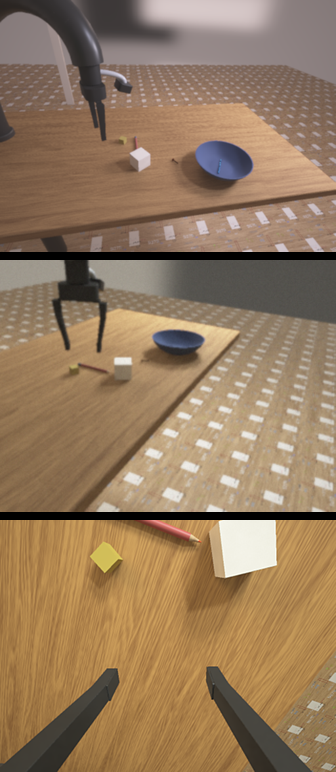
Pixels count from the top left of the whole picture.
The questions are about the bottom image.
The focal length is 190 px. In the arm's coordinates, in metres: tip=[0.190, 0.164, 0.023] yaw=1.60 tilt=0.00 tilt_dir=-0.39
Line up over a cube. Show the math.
Cube: pixel (106, 557)
Spot straight below the gripper: (166, 631)
Gap right in the image: about -0.057 m
Gap up in the image: about 0.088 m
Image right, in the arm's axes = (cos(yaw), sin(yaw)) = (cos(1.60), sin(1.60)) = (-0.029, 1.000)
Image up, in the arm's axes = (-sin(yaw), cos(yaw)) = (-1.000, -0.029)
Move = gap right * image right + gap up * image up = -0.057 * (-0.029, 1.000) + 0.088 * (-1.000, -0.029) = (-0.086, -0.060) m
Target = tip + move = (0.190, 0.164) + (-0.086, -0.060) = (0.104, 0.104) m
Length of the move = sqrt((-0.086)^2 + (-0.060)^2) = 0.105 m
Lined up before the move (within 0.02 m)? 0.105 >= 0.02, so no
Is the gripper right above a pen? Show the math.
Pen: pixel (169, 530)
Spot straight below the gripper: (166, 631)
Gap right in the image: about 0.007 m
Gap up in the image: about 0.112 m
Image right, in the arm's axes = (cos(yaw), sin(yaw)) = (cos(1.60), sin(1.60)) = (-0.029, 1.000)
Image up, in the arm's axes = (-sin(yaw), cos(yaw)) = (-1.000, -0.029)
Move = gap right * image right + gap up * image up = 0.007 * (-0.029, 1.000) + 0.112 * (-1.000, -0.029) = (-0.112, 0.004) m
Target = tip + move = (0.190, 0.164) + (-0.112, 0.004) = (0.078, 0.168) m
Length of the move = sqrt((-0.112)^2 + 0.004^2) = 0.112 m
Lined up (within 0.02 m)? 0.112 >= 0.02, so no
